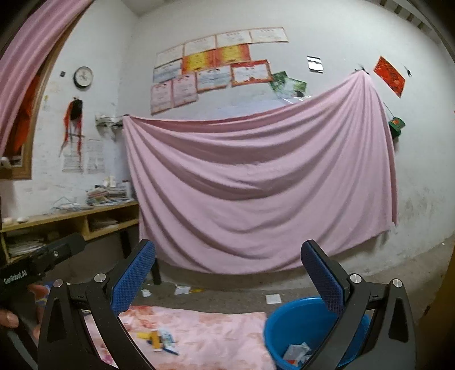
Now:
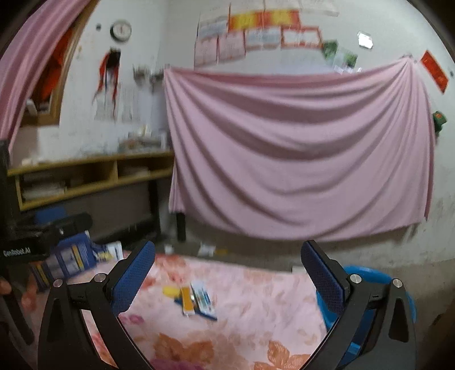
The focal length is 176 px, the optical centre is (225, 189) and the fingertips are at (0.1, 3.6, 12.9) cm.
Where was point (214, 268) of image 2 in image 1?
[176, 315]
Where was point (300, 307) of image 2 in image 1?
[244, 342]
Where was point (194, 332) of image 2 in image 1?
[163, 363]
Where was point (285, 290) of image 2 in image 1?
[233, 329]
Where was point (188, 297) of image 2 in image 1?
[156, 339]
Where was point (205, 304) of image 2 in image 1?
[170, 343]
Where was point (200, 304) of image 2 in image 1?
[166, 343]
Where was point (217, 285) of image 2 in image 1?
[179, 328]
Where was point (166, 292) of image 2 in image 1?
[140, 336]
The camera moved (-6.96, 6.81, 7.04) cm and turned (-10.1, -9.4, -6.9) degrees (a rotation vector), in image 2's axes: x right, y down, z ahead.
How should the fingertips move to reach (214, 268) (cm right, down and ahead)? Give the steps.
Same point in image 1: (176, 315)
Lens distortion: too large to triangulate
Depth by eye ≈ 32.1 cm
Right of the camera ≈ -2.2 cm
Down from the camera ≈ 15.6 cm
Offset = (right, down, depth) - fingertips = (-2.2, 15.6, 32.1) - (0.1, 3.6, 12.9) = (-2.3, 12.0, 19.2) cm
If I closed now, would that point be between the fingertips? no
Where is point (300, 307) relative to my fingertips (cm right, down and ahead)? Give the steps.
Same point in image 1: (244, 342)
Lens distortion: too large to triangulate
Depth by eye ≈ 20.3 cm
Right of the camera ≈ 11.3 cm
Down from the camera ≈ 17.9 cm
Offset = (right, down, depth) - fingertips = (11.3, 17.9, 20.3) - (0.1, 3.6, 12.9) = (11.2, 14.3, 7.4) cm
If I closed now, would that point be between the fingertips? no
